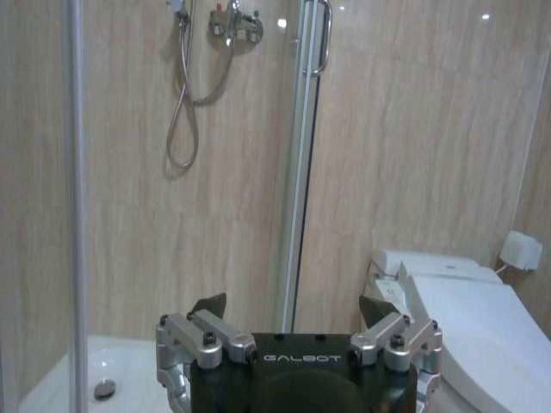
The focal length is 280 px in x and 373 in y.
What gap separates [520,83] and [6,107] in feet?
6.463

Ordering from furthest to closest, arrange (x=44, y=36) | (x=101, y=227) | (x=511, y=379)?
(x=101, y=227) > (x=44, y=36) > (x=511, y=379)

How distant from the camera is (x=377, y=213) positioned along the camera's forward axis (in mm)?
1307

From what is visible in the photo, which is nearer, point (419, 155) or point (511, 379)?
point (511, 379)

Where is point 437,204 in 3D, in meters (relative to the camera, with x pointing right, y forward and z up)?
(0.743, 1.334, 0.007)

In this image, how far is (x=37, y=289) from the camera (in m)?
0.966

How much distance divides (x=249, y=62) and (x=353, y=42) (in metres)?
0.451

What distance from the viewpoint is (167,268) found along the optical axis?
4.028 feet

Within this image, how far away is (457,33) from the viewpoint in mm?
1250

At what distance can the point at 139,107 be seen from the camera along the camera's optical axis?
1141mm

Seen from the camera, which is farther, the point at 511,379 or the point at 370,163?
the point at 370,163

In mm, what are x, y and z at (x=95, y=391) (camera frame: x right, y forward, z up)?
(-690, 1028, -516)

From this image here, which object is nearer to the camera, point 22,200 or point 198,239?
point 22,200

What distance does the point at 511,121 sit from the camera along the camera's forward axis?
4.351 ft

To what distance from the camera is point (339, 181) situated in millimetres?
1271

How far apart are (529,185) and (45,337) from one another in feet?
6.919

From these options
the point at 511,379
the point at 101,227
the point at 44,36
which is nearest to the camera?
the point at 511,379

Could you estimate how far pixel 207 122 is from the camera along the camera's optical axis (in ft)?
3.859

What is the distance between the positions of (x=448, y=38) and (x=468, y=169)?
46.0 cm

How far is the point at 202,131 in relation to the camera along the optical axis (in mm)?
1178

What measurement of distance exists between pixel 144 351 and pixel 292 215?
881mm

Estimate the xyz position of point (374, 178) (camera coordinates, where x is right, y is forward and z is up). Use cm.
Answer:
(42.4, 128.6, 9.6)

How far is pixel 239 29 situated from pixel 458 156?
3.539 feet
